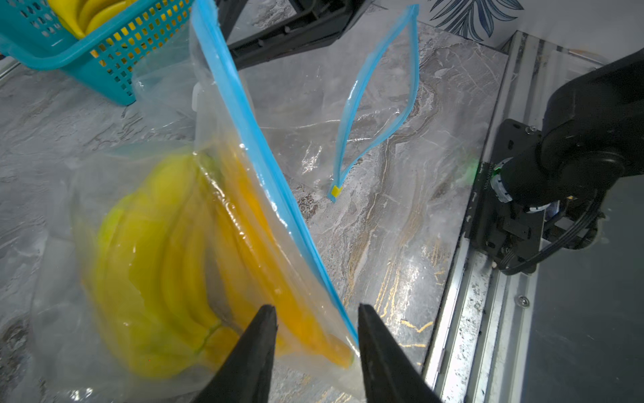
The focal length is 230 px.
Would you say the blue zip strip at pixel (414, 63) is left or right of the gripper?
Right
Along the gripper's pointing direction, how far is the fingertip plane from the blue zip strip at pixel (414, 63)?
35.3 cm
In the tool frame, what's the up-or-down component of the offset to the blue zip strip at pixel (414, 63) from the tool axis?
Up by 9.5 cm
